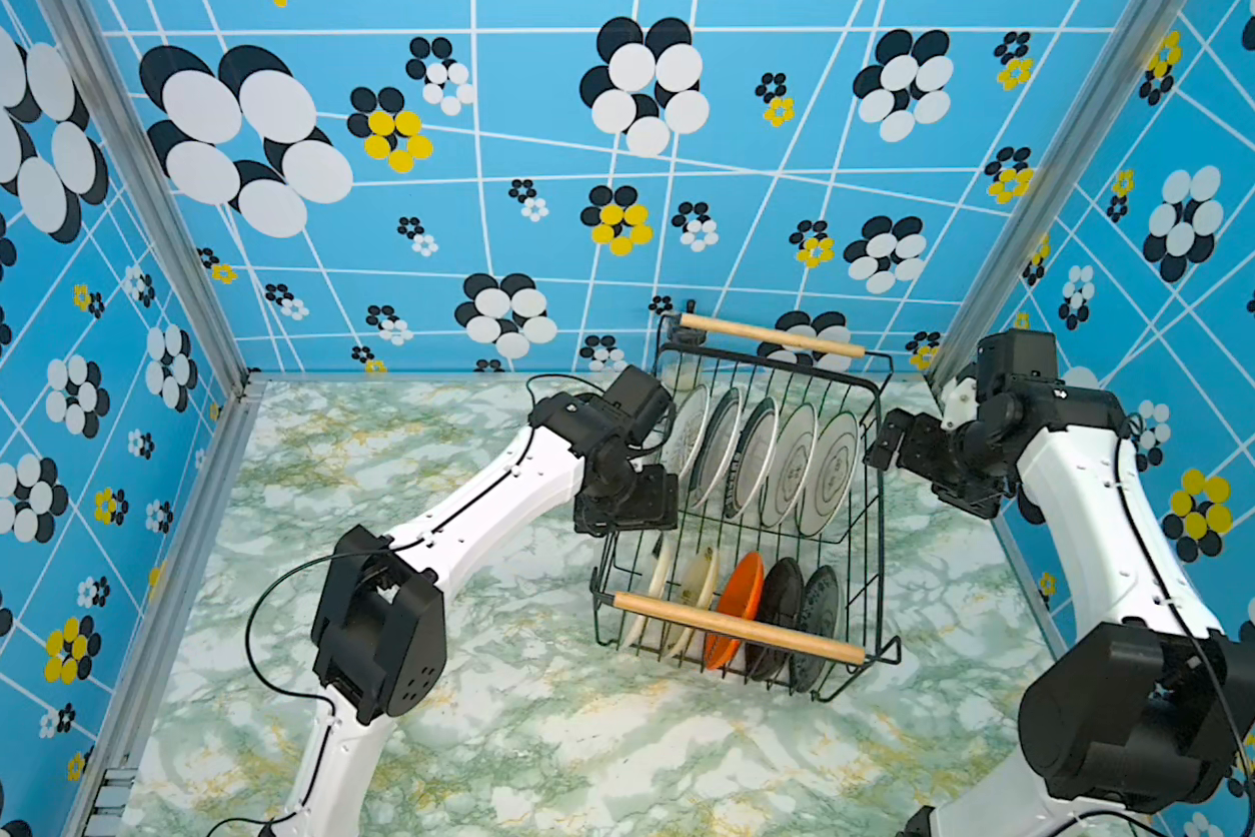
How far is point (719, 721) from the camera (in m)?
0.876
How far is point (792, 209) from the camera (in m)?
1.026
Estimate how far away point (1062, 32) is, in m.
0.851
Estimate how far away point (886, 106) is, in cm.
92.5
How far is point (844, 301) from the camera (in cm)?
113.9
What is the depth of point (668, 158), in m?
0.976
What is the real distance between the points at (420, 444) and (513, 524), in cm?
57.3
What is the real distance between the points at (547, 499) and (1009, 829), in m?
0.431
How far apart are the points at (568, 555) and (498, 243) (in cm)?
46.3
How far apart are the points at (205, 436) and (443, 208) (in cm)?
53.1
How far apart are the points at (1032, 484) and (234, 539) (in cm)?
94.8
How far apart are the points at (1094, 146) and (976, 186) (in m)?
0.131
